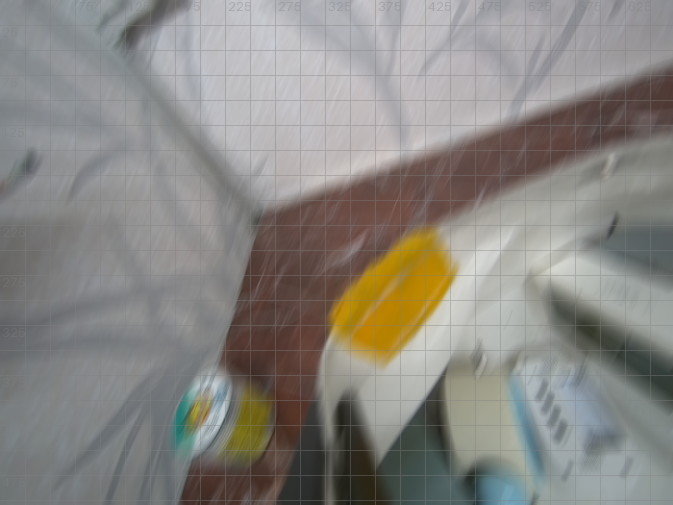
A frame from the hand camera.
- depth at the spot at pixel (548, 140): 45 centimeters
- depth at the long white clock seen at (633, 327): 18 centimeters
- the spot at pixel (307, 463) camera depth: 7 centimeters
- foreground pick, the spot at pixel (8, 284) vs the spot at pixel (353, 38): the spot at pixel (8, 284)
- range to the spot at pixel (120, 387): 38 centimeters
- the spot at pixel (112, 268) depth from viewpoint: 40 centimeters
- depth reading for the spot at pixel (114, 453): 35 centimeters
